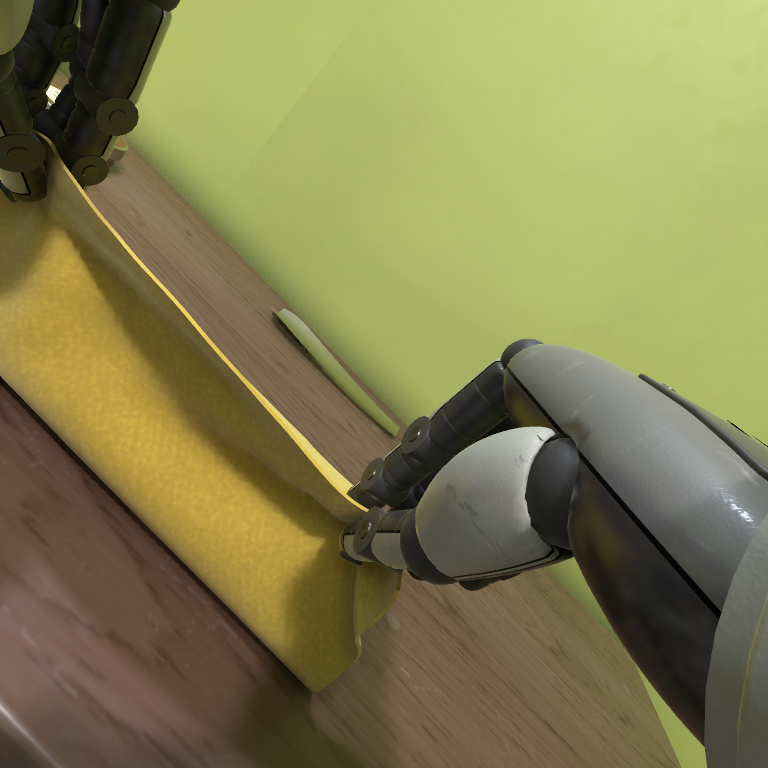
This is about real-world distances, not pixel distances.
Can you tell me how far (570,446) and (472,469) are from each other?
0.018 metres

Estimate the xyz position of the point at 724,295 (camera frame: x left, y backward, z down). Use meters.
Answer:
(-0.329, -0.432, -0.086)

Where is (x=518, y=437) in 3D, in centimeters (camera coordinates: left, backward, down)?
(-2.4, -8.0, 1.0)

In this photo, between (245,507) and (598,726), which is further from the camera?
(598,726)

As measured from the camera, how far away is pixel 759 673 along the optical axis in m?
0.035

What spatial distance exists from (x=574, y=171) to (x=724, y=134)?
0.130m

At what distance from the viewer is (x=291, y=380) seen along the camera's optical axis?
1.213 ft

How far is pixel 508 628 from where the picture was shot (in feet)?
1.100

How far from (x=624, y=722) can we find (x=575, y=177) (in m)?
0.486

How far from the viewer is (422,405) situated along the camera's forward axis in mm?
509

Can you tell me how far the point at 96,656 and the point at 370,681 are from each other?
0.117m

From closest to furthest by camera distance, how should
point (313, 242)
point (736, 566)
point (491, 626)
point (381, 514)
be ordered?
1. point (736, 566)
2. point (381, 514)
3. point (491, 626)
4. point (313, 242)

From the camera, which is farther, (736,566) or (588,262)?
(588,262)

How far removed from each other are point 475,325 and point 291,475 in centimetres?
37.1

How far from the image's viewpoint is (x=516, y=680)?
29.1cm

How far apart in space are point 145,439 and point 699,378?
1.626ft

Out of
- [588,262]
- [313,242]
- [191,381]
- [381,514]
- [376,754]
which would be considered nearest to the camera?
[381,514]

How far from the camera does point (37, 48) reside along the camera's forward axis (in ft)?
0.467

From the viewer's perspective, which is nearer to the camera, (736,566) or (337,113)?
(736,566)

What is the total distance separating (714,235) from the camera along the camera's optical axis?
42.5 centimetres

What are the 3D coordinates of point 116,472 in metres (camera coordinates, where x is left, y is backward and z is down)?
(0.096, -0.161, 0.032)

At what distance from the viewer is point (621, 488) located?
61 mm

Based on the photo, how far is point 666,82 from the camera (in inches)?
16.20
